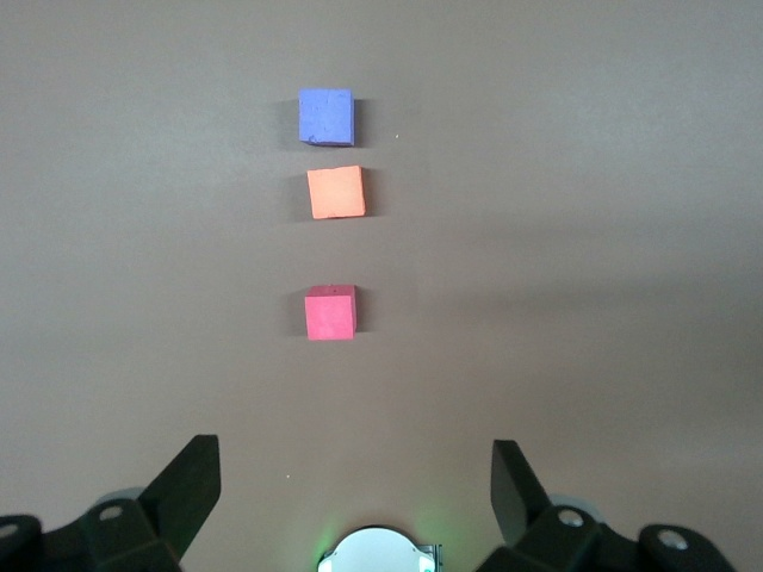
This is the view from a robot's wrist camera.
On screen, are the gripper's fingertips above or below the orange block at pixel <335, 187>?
below
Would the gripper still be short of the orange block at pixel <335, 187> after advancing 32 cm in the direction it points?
yes
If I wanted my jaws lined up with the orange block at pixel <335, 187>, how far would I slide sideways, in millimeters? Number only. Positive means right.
-51
